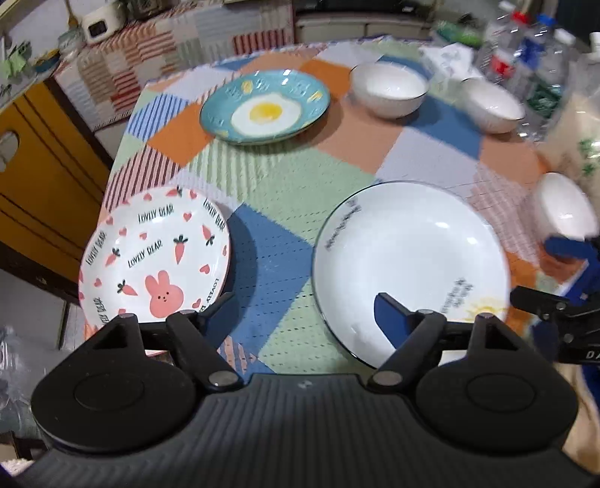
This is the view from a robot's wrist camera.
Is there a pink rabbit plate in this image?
Yes
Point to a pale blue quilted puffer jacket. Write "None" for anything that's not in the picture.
None
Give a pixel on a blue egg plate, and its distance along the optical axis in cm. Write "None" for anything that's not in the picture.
(264, 107), 42.8 cm
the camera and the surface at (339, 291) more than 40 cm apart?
No
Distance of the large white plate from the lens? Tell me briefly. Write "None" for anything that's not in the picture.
The large white plate lies at roughly 28.9 cm from the camera.
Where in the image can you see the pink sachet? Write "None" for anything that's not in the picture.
None
